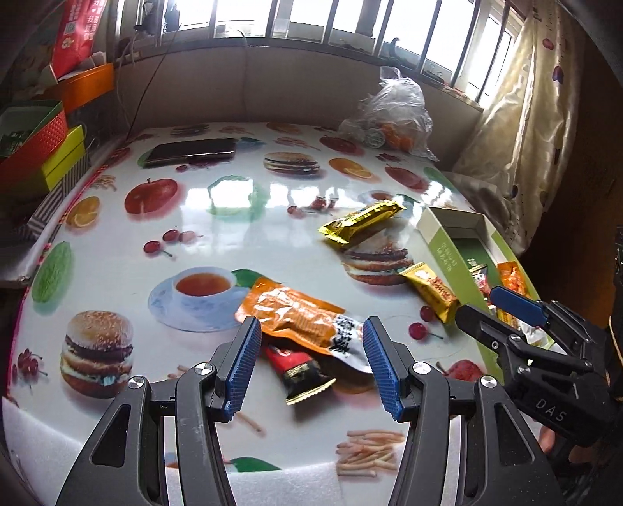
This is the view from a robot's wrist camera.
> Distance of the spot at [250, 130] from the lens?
About 45.4 cm.
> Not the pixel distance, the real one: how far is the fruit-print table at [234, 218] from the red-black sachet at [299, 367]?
About 18.3 cm.
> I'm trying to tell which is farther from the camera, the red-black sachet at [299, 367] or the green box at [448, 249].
The green box.
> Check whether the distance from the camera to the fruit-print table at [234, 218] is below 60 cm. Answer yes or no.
Yes.
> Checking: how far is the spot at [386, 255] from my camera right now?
About 26.9 cm.
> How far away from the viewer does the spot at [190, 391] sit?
About 6.3 cm.
